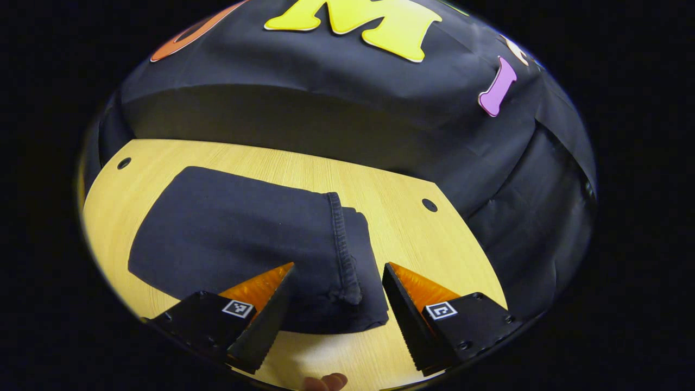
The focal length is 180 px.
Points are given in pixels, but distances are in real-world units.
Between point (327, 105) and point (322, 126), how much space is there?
60 millimetres

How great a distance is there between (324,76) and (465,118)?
16.20 inches

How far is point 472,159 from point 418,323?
0.667 m

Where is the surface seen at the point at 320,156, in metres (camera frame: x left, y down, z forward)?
(0.066, -0.126, 0.433)

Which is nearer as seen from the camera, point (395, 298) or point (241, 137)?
point (395, 298)

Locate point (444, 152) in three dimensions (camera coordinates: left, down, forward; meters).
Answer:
(-0.313, -0.169, 0.473)

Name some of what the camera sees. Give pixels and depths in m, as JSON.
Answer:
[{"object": "table", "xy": [413, 228], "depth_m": 0.356}]

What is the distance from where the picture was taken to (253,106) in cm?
28.2

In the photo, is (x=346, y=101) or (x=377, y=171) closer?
(x=346, y=101)

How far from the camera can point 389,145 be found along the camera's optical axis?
16.86 inches

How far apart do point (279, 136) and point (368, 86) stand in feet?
0.782

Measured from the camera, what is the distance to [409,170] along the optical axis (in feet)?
1.692

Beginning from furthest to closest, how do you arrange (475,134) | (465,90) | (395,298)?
(475,134) > (465,90) > (395,298)

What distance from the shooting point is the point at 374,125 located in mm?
375

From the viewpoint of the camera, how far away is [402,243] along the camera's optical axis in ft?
1.032

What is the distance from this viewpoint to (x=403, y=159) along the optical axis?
18.73 inches

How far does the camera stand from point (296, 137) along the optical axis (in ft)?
1.226

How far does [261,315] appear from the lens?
0.213 feet
